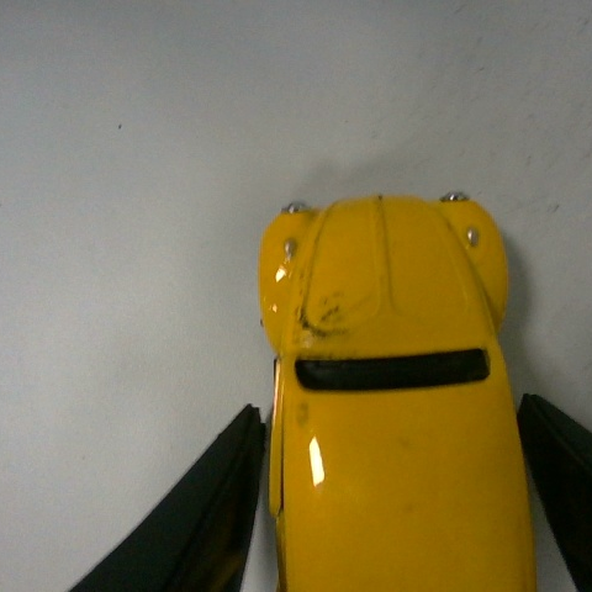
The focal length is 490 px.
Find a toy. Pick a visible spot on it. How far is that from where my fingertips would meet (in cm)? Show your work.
Where the fingertips would meet: pixel (368, 412), depth ≈ 10.0 cm
Toy: pixel (391, 408), depth ≈ 8.1 cm
Forward = object depth - fingertip depth = 8.1 - 10.0 = -1.9 cm
Right of the fingertips ≈ 0.2 cm
Down from the fingertips ≈ -0.5 cm
Distance = √(forward² + right² + down²) = √((-1.9)² + 0.2² + (-0.5)²) = 2.0 cm
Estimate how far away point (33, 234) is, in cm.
12.2
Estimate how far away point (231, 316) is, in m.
0.114
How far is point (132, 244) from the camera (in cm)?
12.0
